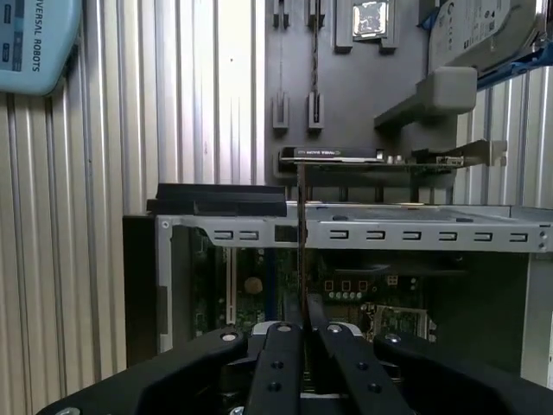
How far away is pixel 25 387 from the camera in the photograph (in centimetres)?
38.9

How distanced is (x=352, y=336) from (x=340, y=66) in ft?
1.020

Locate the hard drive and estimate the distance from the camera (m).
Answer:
(484, 35), 0.260 m

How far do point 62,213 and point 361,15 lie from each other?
14.93 inches

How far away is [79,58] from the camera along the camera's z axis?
358mm

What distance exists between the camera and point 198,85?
36.1 cm

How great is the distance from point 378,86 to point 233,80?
152 millimetres

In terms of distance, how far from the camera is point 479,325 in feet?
0.907

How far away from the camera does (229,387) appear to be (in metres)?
0.105

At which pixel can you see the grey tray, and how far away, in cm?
(346, 86), 35.3 cm

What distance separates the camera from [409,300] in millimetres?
369

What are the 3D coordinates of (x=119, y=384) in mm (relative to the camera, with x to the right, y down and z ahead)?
(-39, 42, 83)

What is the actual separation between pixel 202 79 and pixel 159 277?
0.235m

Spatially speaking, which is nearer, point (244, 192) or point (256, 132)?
point (244, 192)

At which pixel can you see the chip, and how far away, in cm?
[371,17], 34.1 cm

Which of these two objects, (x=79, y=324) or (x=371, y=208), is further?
(x=79, y=324)

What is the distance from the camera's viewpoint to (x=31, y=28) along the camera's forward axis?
325mm

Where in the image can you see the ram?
[300,251]

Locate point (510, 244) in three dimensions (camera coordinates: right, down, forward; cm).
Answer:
(14.2, 2.0, 20.6)

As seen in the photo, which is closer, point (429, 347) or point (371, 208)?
point (429, 347)

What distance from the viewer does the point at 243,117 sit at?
36.4 cm
